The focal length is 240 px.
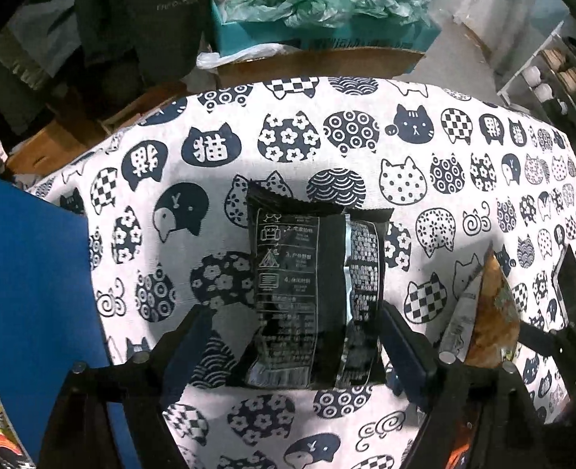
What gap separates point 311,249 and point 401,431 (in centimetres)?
16.1

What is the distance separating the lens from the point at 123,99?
43.5cm

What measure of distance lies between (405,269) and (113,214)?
0.212 m

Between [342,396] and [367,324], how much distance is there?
0.065m

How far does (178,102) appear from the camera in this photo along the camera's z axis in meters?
0.146

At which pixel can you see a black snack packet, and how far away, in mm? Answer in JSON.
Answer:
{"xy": [315, 275], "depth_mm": 109}

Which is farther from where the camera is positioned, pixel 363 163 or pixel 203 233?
pixel 363 163

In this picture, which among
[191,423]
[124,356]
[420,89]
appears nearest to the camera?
[191,423]

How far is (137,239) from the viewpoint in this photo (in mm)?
136

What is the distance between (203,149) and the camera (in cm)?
14.3

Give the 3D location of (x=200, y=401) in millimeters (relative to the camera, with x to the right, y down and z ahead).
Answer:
(-53, 99, 113)

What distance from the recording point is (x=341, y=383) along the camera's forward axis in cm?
10.3

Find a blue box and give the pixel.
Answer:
[29,291]

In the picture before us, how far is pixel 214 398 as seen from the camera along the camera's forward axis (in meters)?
0.115

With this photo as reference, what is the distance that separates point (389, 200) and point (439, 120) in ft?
0.308

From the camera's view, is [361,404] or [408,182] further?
[408,182]

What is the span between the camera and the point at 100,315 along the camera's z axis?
0.139m

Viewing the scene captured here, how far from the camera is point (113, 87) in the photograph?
0.388 metres

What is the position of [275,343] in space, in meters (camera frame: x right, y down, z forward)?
(-0.006, 0.051, 0.106)

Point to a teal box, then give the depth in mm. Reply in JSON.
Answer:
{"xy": [255, 37], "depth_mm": 213}

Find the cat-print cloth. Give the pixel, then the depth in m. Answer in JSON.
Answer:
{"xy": [414, 141], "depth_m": 0.160}
